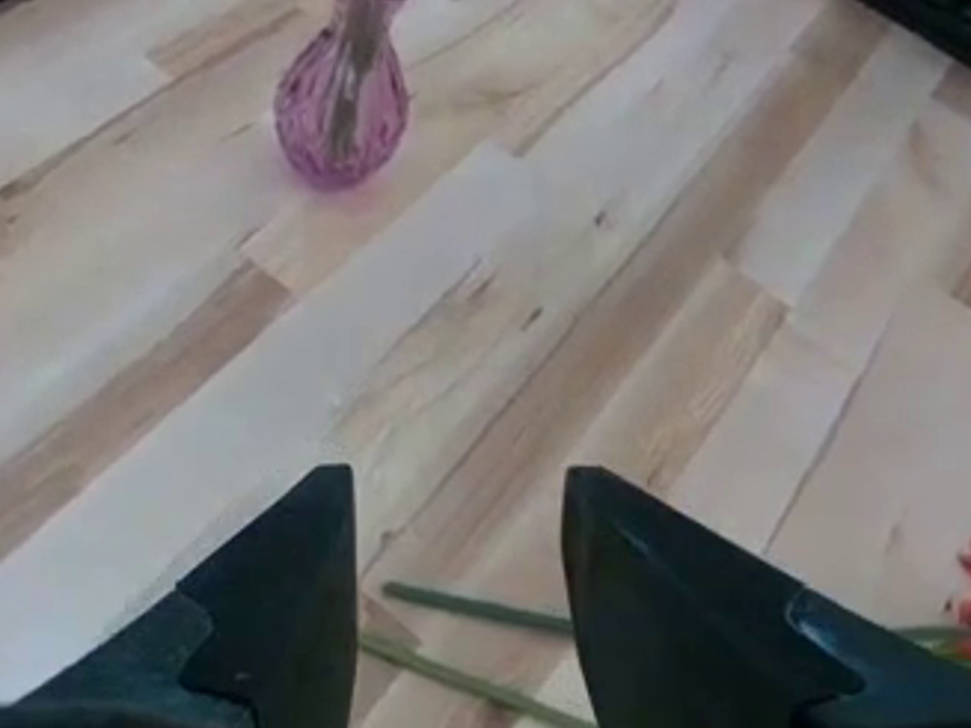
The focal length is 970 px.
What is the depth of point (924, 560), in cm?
41.7
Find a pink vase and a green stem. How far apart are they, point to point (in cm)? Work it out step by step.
Pink vase: at (345, 87), depth ≈ 41.3 cm
Green stem: at (384, 649), depth ≈ 34.9 cm
Offset across the image ≈ 22.2 cm
Depth offset = 41.3 - 34.9 = 6.4 cm
Total distance = sqrt(offset across the image^2 + depth offset^2) = sqrt(22.2^2 + 6.4^2) = 23.1 cm
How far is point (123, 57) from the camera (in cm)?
48.1
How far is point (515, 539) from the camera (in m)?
0.383
